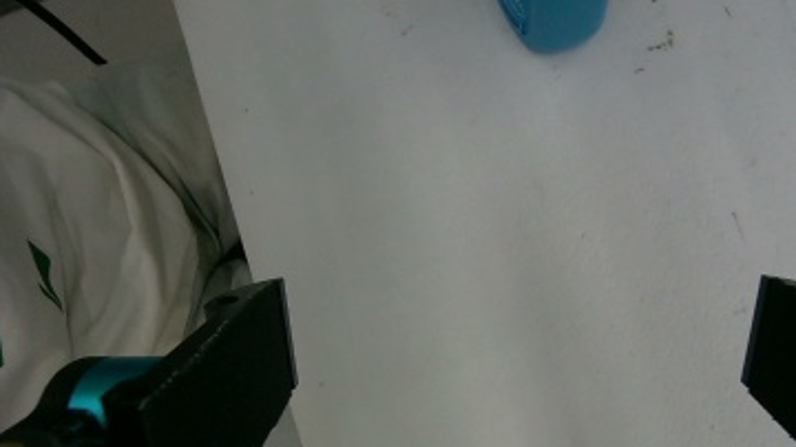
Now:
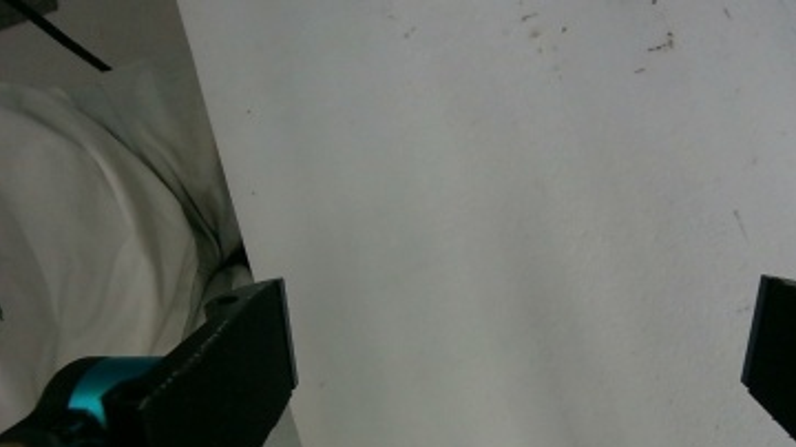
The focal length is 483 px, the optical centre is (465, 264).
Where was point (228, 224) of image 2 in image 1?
[228, 219]
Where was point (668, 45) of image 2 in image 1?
[668, 44]
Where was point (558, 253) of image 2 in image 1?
[556, 254]
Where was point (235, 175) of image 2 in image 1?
[233, 175]
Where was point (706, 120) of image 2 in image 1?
[705, 120]
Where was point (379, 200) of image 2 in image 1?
[377, 200]
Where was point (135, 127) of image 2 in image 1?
[134, 122]
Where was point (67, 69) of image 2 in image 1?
[64, 59]
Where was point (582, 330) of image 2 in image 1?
[580, 331]
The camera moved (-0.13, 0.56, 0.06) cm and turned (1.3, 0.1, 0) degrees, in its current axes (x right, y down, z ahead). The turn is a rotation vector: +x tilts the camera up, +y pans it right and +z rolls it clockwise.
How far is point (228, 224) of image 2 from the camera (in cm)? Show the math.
Same point in image 1: (228, 219)
Lens distortion: small
Corrected for the turn = (228, 219) rotated by (-1.3, -0.1, 0) degrees = (227, 230)
Parallax in y = 230 - 224 = 6 px, too small to triangulate
Depth by eye: about 44.6 cm
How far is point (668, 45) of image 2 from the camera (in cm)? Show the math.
Same point in image 1: (668, 44)
Lens distortion: small
Corrected for the turn = (668, 44) rotated by (-1.3, -0.1, 0) degrees = (665, 57)
Parallax in y = 57 - 45 = 12 px
Pixels from centre = 57 - 264 = -207 px
Depth = (focal length * move down - pixels from centre * move ahead) / parallax = (483 * 0.56 - (-207) * 0.06) / 12 = (270.48 - (-12.42)) / 12 = 282.9 / 12 = 23.6 cm
